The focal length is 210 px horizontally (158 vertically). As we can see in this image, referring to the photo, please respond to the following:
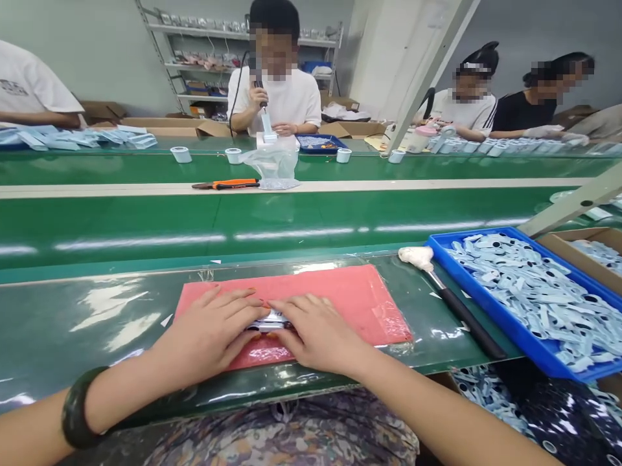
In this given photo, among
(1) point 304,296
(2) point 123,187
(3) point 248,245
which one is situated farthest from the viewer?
(2) point 123,187

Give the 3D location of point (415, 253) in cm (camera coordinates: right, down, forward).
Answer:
(21.5, 5.6, 42.4)

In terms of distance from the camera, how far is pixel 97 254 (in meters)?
0.42

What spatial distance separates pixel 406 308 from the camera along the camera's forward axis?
358 millimetres

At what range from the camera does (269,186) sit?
2.123ft

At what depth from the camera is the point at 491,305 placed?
1.148ft

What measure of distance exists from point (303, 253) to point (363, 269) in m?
0.14

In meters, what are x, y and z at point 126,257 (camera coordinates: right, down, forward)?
(-0.377, 0.066, 0.415)

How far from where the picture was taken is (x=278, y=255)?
17.35 inches

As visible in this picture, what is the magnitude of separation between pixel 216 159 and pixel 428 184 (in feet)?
2.66

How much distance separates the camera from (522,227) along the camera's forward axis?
0.50 metres

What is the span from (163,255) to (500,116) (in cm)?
235.6

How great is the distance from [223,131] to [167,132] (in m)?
0.29

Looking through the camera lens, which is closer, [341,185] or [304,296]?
[304,296]

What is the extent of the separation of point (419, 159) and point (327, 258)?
3.382ft

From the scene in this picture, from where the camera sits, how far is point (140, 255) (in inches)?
16.55

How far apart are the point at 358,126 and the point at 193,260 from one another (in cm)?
177.7

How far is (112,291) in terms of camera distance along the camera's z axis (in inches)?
13.86

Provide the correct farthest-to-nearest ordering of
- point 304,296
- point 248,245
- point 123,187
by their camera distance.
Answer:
1. point 123,187
2. point 248,245
3. point 304,296

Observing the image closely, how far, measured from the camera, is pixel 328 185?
2.340 feet

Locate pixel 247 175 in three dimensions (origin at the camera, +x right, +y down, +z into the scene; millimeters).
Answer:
(-268, -321, 865)
